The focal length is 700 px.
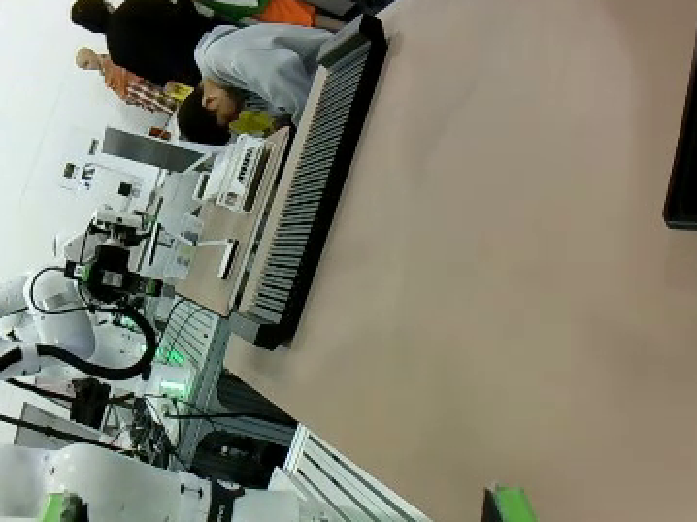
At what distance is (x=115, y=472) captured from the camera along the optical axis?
2.991ft

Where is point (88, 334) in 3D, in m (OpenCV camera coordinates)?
(-0.442, 0.123, 1.123)

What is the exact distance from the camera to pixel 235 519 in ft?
3.19

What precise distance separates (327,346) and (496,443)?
0.36m

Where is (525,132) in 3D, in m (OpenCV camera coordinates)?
(0.147, -0.106, 0.557)

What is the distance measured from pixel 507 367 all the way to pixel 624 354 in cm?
11.1

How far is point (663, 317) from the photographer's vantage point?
14.19 inches

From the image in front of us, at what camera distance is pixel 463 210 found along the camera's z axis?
0.61 meters

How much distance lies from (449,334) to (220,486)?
1.964 ft

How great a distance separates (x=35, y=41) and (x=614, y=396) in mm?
4939

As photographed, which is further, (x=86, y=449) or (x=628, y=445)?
(x=86, y=449)

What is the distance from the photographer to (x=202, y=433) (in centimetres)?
203.8

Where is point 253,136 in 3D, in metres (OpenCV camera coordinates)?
(-0.337, -0.451, 2.473)

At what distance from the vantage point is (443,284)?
0.60 m

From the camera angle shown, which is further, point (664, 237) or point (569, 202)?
point (569, 202)

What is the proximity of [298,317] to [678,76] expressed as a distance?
611 millimetres

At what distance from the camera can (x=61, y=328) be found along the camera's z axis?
1.09 meters

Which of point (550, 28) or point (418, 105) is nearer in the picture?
point (550, 28)

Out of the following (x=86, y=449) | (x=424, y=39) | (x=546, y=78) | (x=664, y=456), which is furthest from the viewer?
(x=86, y=449)

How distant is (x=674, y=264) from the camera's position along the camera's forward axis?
1.197ft

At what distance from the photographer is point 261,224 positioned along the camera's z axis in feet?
6.57

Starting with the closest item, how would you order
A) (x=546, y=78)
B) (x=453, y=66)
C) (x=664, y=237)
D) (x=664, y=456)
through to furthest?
1. (x=664, y=456)
2. (x=664, y=237)
3. (x=546, y=78)
4. (x=453, y=66)

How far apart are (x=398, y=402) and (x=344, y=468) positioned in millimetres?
415
